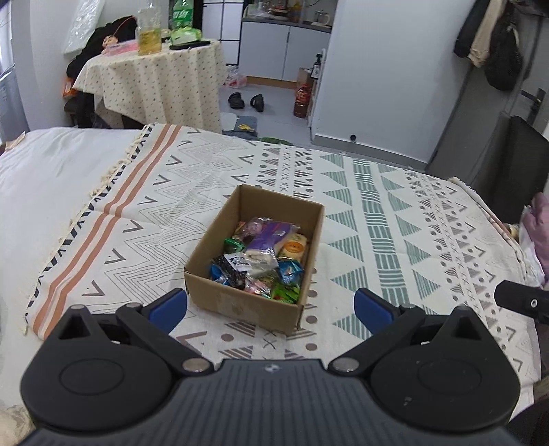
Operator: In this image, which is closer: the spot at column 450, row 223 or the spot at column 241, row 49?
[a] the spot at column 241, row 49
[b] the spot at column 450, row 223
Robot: b
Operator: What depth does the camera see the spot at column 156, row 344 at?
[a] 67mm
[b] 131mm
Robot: a
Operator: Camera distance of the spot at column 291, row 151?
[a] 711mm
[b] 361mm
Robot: a
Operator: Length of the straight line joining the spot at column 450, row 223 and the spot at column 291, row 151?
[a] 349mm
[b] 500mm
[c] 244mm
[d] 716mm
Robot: b
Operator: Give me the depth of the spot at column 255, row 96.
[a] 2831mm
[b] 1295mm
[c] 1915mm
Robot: c
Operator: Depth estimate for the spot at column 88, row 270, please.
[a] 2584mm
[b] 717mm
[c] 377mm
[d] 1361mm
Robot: c
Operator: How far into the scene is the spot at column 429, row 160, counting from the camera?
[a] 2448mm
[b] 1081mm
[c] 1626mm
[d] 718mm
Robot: c
